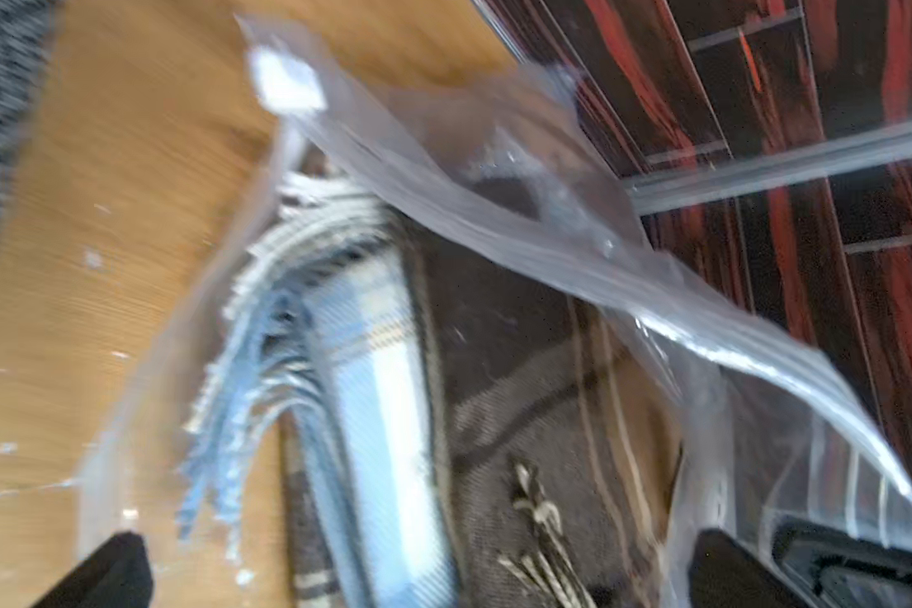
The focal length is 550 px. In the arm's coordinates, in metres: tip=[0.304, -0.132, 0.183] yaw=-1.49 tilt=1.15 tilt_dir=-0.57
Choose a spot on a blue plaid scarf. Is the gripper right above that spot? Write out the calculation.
Blue plaid scarf: at (375, 393)
Spot straight below the gripper: (2, 500)
Offset right in the picture: about 0.112 m
Offset up in the picture: about 0.038 m
Picture right, in the arm's axes = (cos(yaw), sin(yaw)) = (cos(-1.49), sin(-1.49)) = (0.081, -0.997)
Picture up, in the arm's axes = (-sin(yaw), cos(yaw)) = (0.997, 0.081)
Move = offset right * picture right + offset up * picture up = 0.112 * (0.081, -0.997) + 0.038 * (0.997, 0.081) = (0.047, -0.109) m
Goal = tip + move = (0.304, -0.132) + (0.047, -0.109) = (0.351, -0.241) m
Length of the move = sqrt(0.047^2 + (-0.109)^2) = 0.119 m
Lined up (within 0.02 m)? 0.119 >= 0.02, so no
